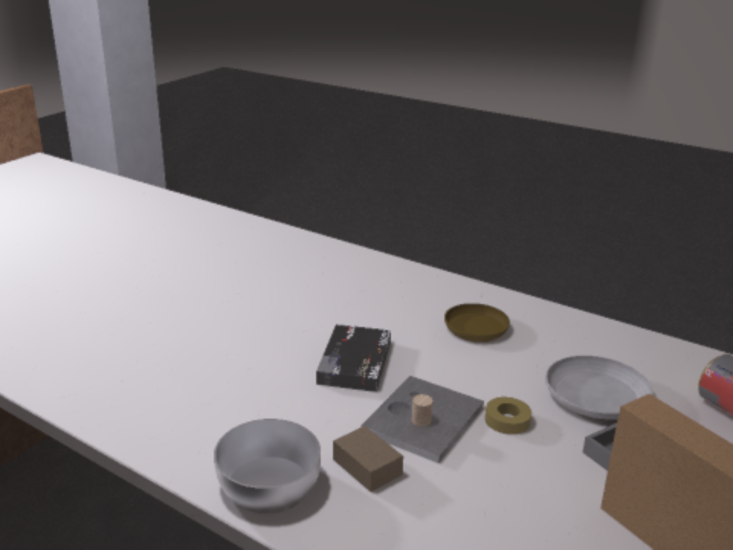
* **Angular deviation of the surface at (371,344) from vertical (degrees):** 90°
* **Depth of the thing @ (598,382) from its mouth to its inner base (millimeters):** 20 mm
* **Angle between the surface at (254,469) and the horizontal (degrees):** 1°
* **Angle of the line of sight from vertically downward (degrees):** 63°
